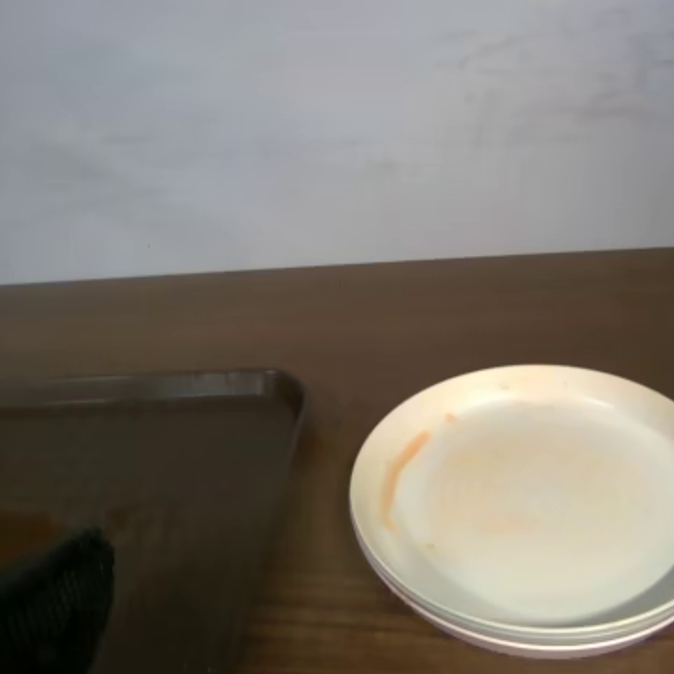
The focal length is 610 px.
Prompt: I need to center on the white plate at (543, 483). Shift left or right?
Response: right

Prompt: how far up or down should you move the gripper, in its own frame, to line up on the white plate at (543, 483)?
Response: down by 0.138 m

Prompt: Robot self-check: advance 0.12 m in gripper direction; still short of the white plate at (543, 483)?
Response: yes

